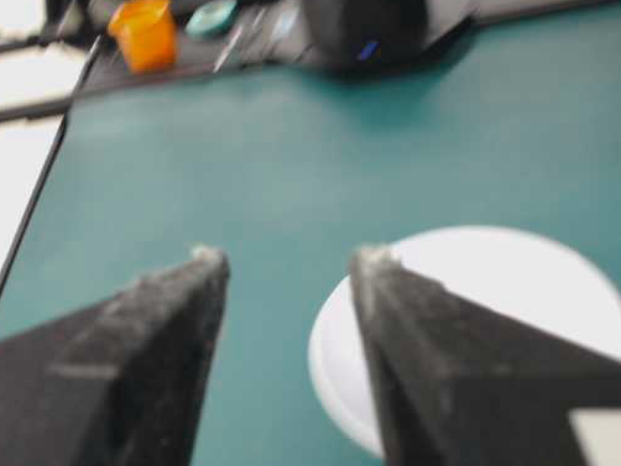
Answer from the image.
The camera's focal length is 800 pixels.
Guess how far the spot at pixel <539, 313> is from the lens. Relative to the camera, the spot at pixel <539, 313> sits at a depth of 17.1 in.
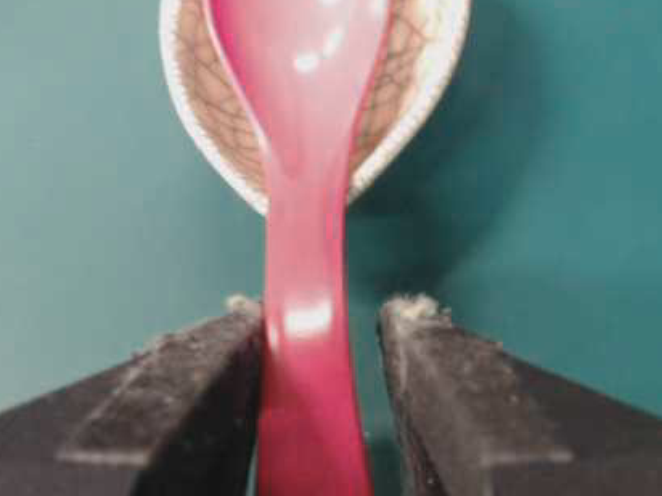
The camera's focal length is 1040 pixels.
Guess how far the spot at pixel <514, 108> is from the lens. Relative to the camera, the spot at pixel <514, 108> sits at a depth of 9.0 in.
